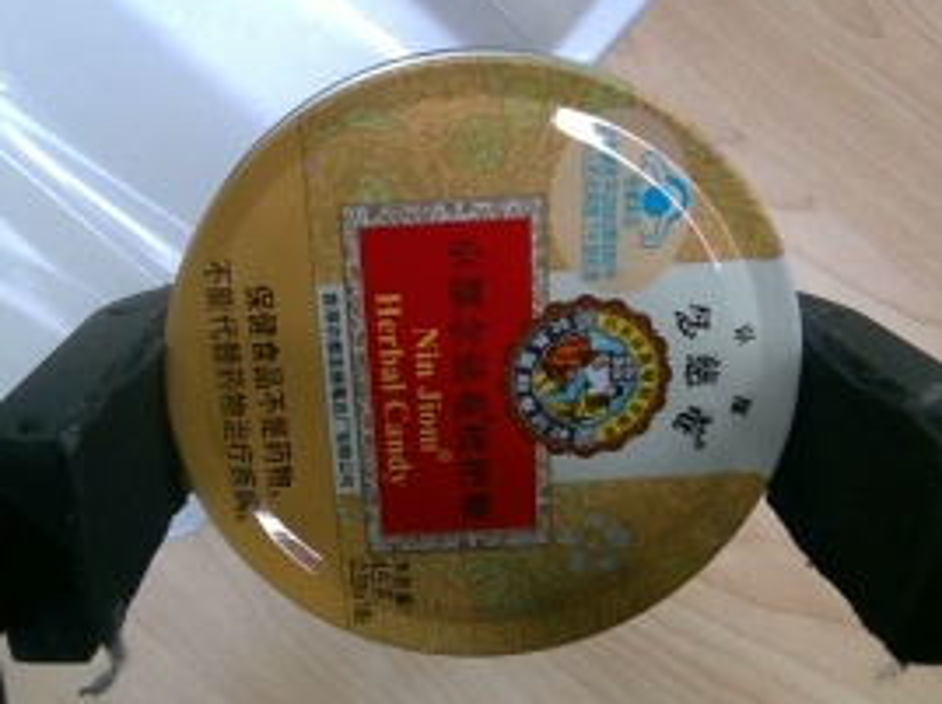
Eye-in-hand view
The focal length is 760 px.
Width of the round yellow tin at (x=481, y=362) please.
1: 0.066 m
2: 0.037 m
1: 0.066 m
